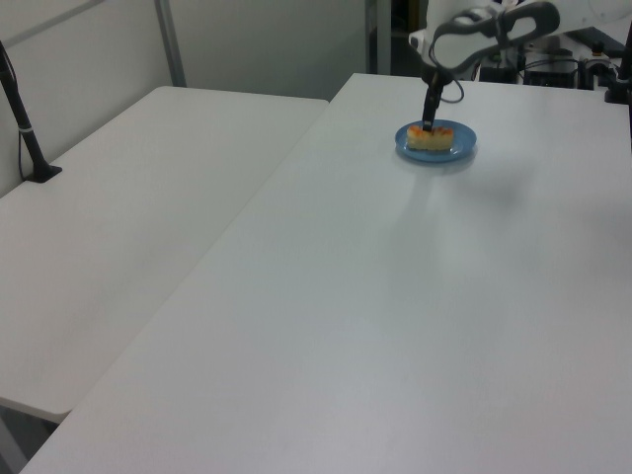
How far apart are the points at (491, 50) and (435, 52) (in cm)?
11.2
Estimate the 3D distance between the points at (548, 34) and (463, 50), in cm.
15.5
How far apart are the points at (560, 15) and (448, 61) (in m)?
0.218
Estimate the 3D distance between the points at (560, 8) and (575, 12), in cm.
2.5
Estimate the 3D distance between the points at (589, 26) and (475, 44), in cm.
19.3
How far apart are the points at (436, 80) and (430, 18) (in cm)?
14.4
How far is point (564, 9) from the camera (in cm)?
101.3
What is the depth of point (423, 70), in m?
1.353
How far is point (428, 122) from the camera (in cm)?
141.1
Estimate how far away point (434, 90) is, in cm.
136.3
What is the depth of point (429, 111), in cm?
136.6
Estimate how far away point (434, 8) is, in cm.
122.6
